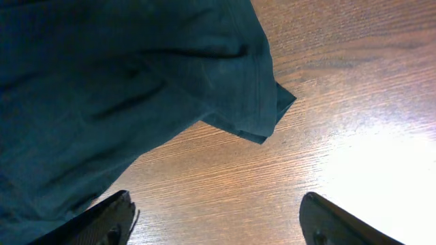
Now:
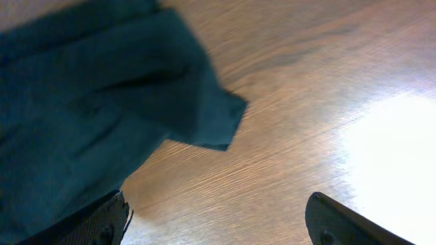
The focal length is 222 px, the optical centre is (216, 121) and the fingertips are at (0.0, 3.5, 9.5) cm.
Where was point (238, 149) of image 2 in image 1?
[272, 144]
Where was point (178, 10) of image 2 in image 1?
out of view
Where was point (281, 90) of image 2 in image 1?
[330, 93]
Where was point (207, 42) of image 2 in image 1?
[268, 27]
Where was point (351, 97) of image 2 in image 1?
[397, 114]
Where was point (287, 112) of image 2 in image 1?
[331, 116]
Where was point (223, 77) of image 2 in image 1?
[275, 68]
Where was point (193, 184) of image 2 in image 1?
[214, 171]
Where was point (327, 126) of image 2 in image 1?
[366, 138]
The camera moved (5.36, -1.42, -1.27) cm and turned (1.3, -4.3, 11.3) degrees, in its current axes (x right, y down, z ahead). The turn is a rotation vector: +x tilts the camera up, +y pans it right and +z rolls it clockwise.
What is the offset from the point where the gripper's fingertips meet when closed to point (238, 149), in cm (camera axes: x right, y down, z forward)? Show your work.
In image 1: (272, 144)
Lens distortion: small
With the camera's turn undone = (272, 144) rotated by (-1.3, 4.3, -11.3) degrees = (294, 136)
Disparity in x = 294 − 238 = 56 px
Pixels from centre = 294 − 216 = 78 px
Depth = (focal length × move right − pixels from centre × move ahead) / disparity = (222 × 5.36 − 78 × (-1.27)) / 56 = (1189.92 − (-99.06)) / 56 = 1288.98 / 56 = 23.0 cm
Right of the camera = (x − centre x) × depth / focal length = (238 − 216) × 23.0 / 222 = 2.3 cm
Down from the camera = (y − centre y) × depth / focal length = (149 − 121) × 23.0 / 222 = 2.9 cm
Offset = (right, down, depth) − fingertips = (2.3, 2.9, 23.0) − (0.0, 3.5, 9.5) = (2.3, -0.6, 13.5) cm
Would closing now pinch that exact spot? no
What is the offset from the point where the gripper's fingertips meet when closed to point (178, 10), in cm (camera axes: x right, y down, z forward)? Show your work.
In image 1: out of view, so can't triangulate
Depth by eye ≈ 21.5 cm
Right of the camera ≈ -3.7 cm
Down from the camera ≈ -10.9 cm
Offset = (right, down, depth) − fingertips = (-3.7, -10.9, 21.5) − (0.0, 3.5, 9.5) = (-3.7, -14.4, 12.0) cm
Would closing now pinch that exact spot? no
